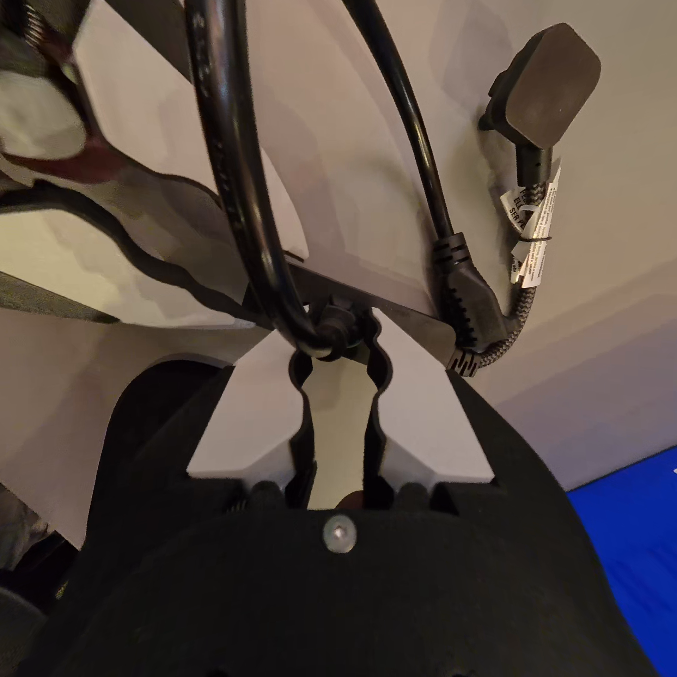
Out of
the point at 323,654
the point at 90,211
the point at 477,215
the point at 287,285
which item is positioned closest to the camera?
the point at 323,654

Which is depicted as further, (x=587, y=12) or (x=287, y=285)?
(x=587, y=12)

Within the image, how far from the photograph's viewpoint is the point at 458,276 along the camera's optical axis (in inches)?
5.96

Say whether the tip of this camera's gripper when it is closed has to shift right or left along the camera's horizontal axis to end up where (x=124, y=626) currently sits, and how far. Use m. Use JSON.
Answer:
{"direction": "left", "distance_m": 0.030}

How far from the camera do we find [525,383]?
189 millimetres

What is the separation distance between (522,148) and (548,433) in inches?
7.00

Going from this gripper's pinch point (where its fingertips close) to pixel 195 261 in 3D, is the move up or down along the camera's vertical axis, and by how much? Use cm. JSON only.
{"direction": "up", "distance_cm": 3.2}

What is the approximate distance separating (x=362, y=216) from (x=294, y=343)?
0.399 feet

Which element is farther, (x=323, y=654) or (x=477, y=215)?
(x=477, y=215)

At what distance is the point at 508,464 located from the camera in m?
0.065

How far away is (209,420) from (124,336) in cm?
15.2

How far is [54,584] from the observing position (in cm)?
33.9

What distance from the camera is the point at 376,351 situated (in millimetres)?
103

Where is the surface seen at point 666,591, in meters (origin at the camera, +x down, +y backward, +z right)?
(0.122, -0.137, 0.158)

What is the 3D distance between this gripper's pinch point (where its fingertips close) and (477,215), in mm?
100

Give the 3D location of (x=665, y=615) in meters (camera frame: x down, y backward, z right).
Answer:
(0.127, -0.130, 0.150)

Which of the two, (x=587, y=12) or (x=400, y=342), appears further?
(x=587, y=12)

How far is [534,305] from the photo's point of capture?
6.99 inches

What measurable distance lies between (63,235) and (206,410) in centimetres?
6.6

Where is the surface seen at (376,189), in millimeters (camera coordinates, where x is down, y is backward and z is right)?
(-86, -163, 22)

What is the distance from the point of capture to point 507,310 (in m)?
0.179

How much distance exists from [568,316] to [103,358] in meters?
0.301

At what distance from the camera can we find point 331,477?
0.678 ft

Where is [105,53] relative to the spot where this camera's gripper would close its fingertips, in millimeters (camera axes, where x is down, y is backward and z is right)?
(-53, 85, -56)

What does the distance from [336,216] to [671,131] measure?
18.8 centimetres

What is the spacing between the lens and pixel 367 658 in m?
0.038

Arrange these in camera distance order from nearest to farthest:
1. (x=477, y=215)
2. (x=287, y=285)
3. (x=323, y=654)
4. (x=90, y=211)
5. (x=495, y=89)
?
1. (x=323, y=654)
2. (x=287, y=285)
3. (x=90, y=211)
4. (x=495, y=89)
5. (x=477, y=215)
